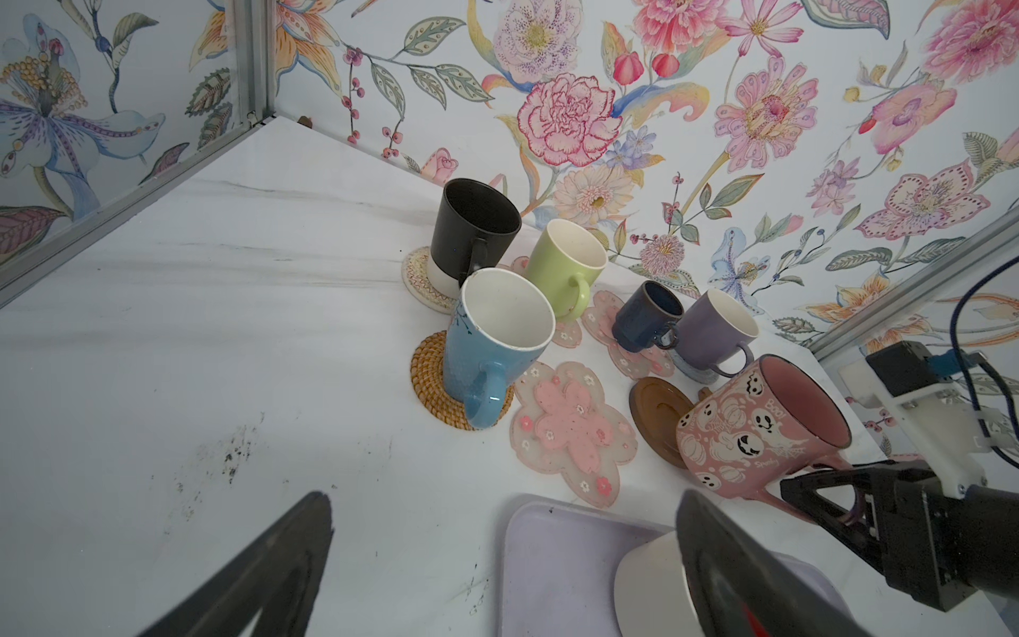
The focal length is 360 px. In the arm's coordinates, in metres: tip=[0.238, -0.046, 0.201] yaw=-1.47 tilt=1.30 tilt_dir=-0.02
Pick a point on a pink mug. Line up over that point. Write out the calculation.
Pink mug: at (760, 425)
Spot straight below the gripper: (375, 630)
Gap right in the picture ~ 0.276 m
Gap up in the picture ~ 0.123 m
Picture right, in the arm's axes = (cos(yaw), sin(yaw)) = (cos(-1.47), sin(-1.47)) = (0.101, -0.995)
Picture up, in the arm's axes = (-sin(yaw), cos(yaw)) = (0.995, 0.101)
Move = gap right * picture right + gap up * picture up = 0.276 * (0.101, -0.995) + 0.123 * (0.995, 0.101) = (0.150, -0.262) m
Goal = tip + move = (0.238, -0.046) + (0.150, -0.262) = (0.388, -0.308) m
Distance to move = sqrt(0.150**2 + (-0.262)**2) = 0.302 m
Lined up before moving (within 0.02 m)? 0.302 >= 0.02, so no
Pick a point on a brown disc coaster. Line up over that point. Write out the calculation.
Brown disc coaster: at (658, 407)
Spot straight below the gripper: (375, 630)
Gap right in the picture ~ 0.293 m
Gap up in the picture ~ 0.209 m
Picture right, in the arm's axes = (cos(yaw), sin(yaw)) = (cos(-1.47), sin(-1.47)) = (0.101, -0.995)
Picture up, in the arm's axes = (-sin(yaw), cos(yaw)) = (0.995, 0.101)
Move = gap right * picture right + gap up * picture up = 0.293 * (0.101, -0.995) + 0.209 * (0.995, 0.101) = (0.238, -0.270) m
Goal = tip + move = (0.238, -0.046) + (0.238, -0.270) = (0.476, -0.316) m
Distance to move = sqrt(0.238**2 + (-0.270)**2) = 0.360 m
Lined up before moving (within 0.02 m)? 0.360 >= 0.02, so no
